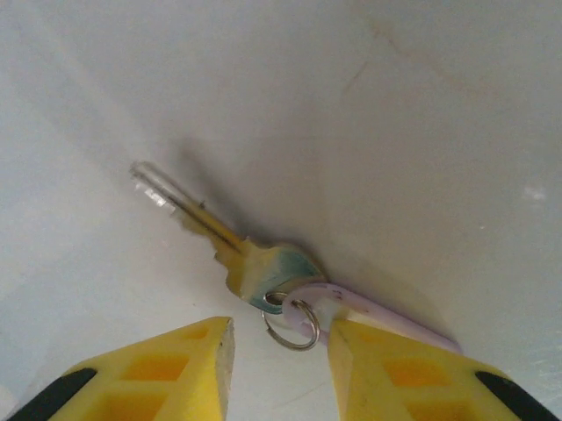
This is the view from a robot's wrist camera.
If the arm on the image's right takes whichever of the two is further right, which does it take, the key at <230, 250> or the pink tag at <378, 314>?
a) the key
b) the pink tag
b)
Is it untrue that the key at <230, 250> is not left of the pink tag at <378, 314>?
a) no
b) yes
b)
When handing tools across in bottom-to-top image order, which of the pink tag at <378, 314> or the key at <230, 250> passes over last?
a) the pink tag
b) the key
b)
